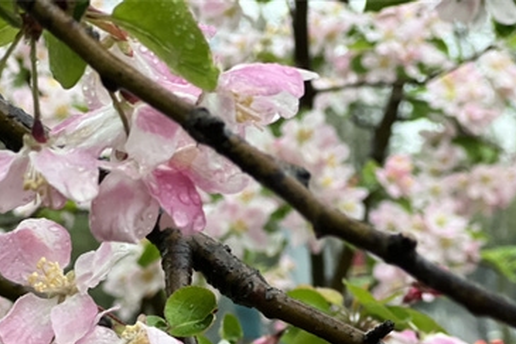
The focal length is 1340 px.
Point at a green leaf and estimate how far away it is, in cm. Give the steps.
Position in the image: (64, 62)
Edges: (48, 33), (75, 84)
Apparent size = √((75 − 48)² + (84 − 33)²) = 58 px
True size ≈ 1.8 cm
Distance from the camera = focal length × true size ÷ apparent size = 1340 × 1.8 ÷ 58 = 41.6 cm
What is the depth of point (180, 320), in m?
0.457
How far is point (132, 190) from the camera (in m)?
0.437
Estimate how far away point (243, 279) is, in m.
0.446
